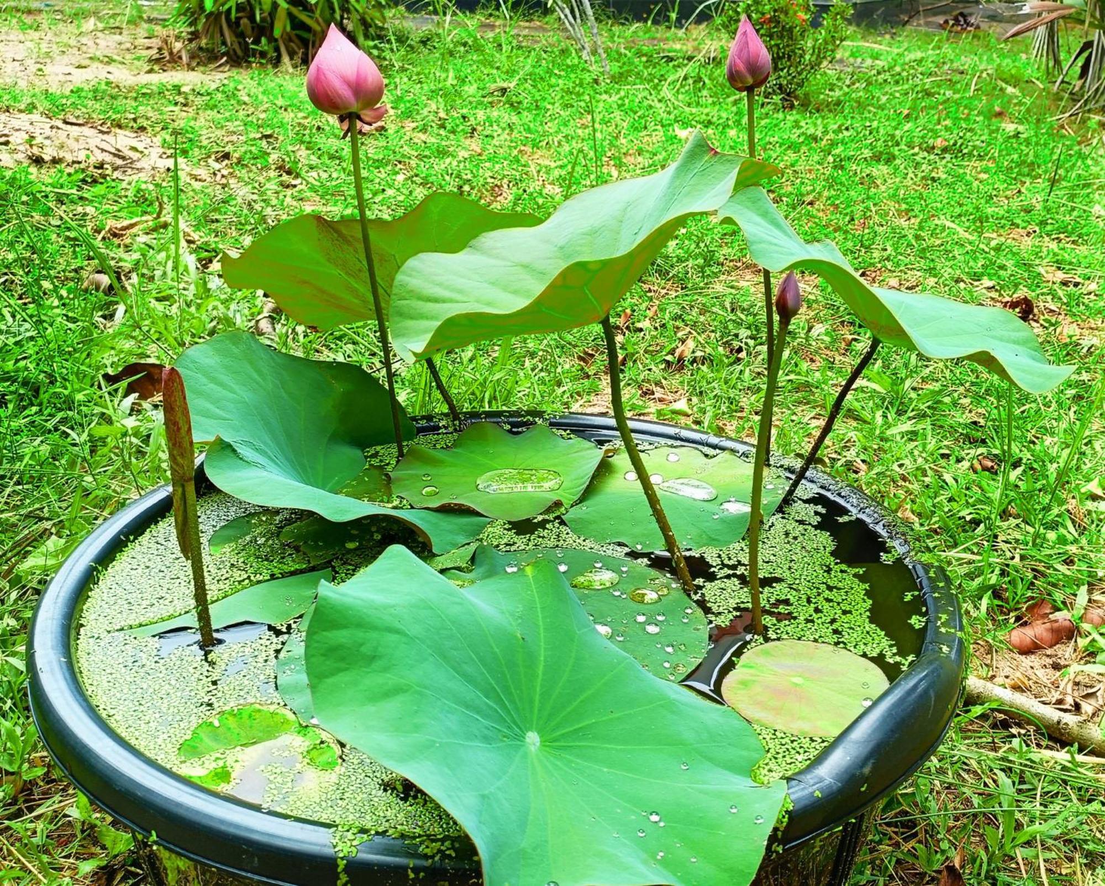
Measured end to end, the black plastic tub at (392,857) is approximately 636 mm.
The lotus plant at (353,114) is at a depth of 1229 mm.
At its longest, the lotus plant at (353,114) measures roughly 344 mm.
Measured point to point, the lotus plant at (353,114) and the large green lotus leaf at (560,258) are 219 mm apart.
